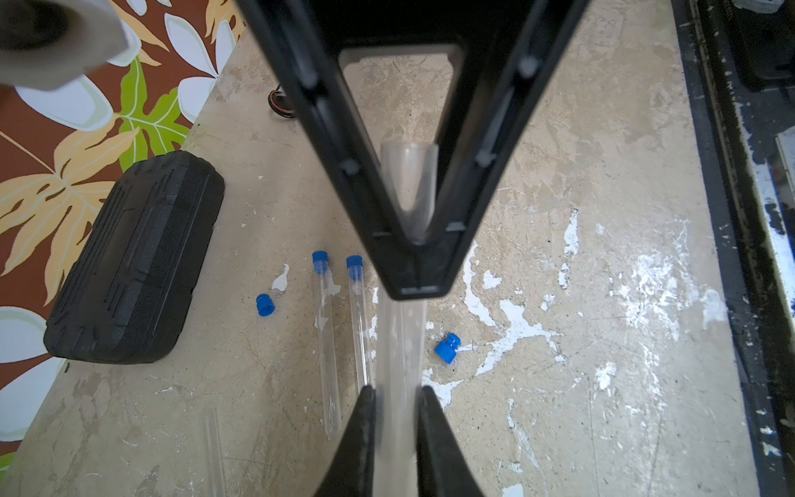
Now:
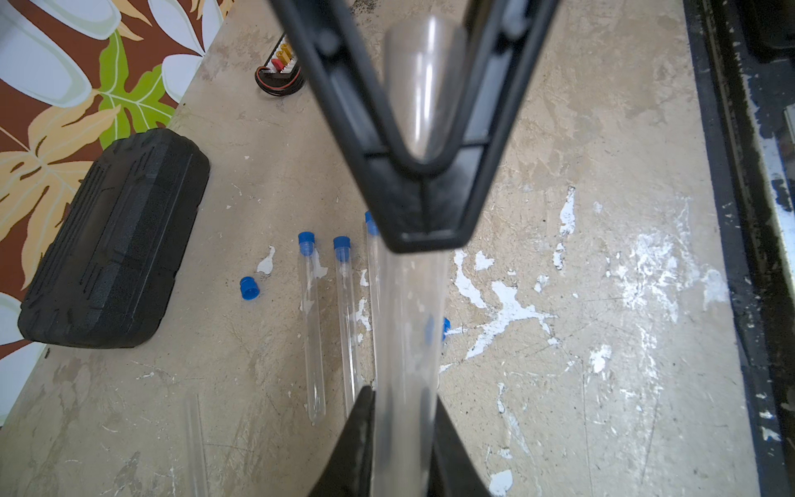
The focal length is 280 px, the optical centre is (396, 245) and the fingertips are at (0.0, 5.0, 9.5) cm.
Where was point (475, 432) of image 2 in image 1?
[486, 446]
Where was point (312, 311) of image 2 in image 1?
[326, 327]
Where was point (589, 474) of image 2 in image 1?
[597, 487]
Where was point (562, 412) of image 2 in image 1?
[570, 428]
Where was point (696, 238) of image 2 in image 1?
[694, 259]
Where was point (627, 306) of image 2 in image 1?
[630, 324]
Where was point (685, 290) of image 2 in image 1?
[686, 309]
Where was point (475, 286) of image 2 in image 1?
[484, 304]
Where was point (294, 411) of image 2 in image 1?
[310, 426]
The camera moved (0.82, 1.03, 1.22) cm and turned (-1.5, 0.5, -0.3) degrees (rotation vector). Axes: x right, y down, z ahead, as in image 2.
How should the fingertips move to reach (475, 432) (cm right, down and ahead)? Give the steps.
Match in image 1: (486, 446)
Lens distortion: small
With the camera's turn undone = (486, 446) rotated by (1.5, -0.5, 0.3) degrees = (481, 435)
Disparity in x = 481 - 475 = 6 px, too small to triangulate
Estimated depth: about 19.5 cm
Right of the camera: about 5.5 cm
Down from the camera: about 12.2 cm
Offset = (right, down, depth) - fingertips = (5.5, 12.2, 19.5) - (0.0, 5.0, 9.5) = (5.5, 7.2, 10.0) cm
Would closing now pinch that exact spot? no
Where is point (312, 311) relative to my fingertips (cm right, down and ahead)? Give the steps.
Match in image 1: (326, 327)
Lens distortion: small
With the camera's turn undone = (326, 327) rotated by (1.5, -0.5, 0.3) degrees = (324, 319)
Disparity in x = 324 - 312 = 12 px
Pixels from centre = 324 - 396 = -72 px
Depth = (focal length * move right - pixels from centre * move ahead) / disparity = (280 * 0.82 - (-72) * 1.22) / 12 = (229.6 - (-87.84)) / 12 = 317.44 / 12 = 26.5 cm
Right of the camera: about -8.0 cm
Down from the camera: about 5.9 cm
Offset = (right, down, depth) - fingertips = (-8.0, 5.9, 26.5) - (0.0, 5.0, 9.5) = (-8.0, 0.9, 17.0) cm
Would closing now pinch that exact spot? no
